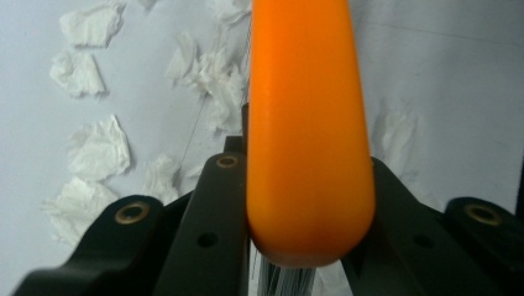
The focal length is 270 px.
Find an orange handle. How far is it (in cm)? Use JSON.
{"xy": [312, 191], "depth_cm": 6.0}
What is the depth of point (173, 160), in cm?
19.3
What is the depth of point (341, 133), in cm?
6.3
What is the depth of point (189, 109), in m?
0.199
